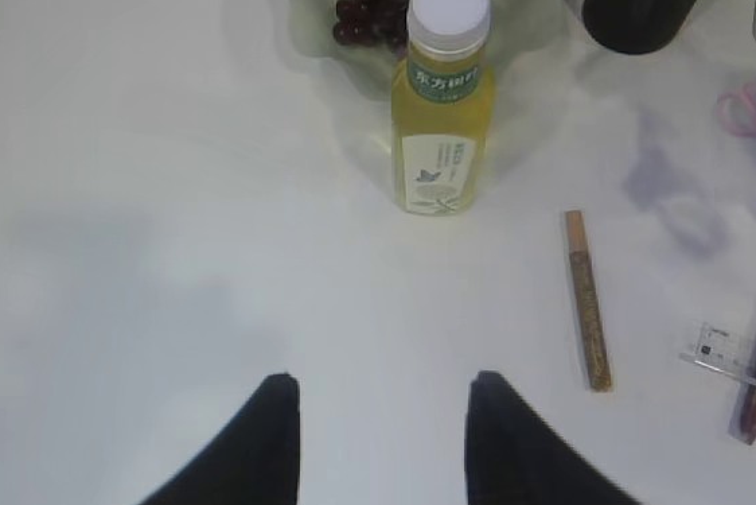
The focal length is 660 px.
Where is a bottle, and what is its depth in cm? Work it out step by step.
Pixel: (443, 94)
Edges: (393, 92), (494, 92)
Apparent size = 494 - 393 = 101 px
Real size ≈ 5.7 cm
Distance = focal length × real size / apparent size = 660 × 5.7 / 101 = 37.2 cm
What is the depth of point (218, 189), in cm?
51.5
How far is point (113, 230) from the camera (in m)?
0.508
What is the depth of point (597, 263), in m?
0.478
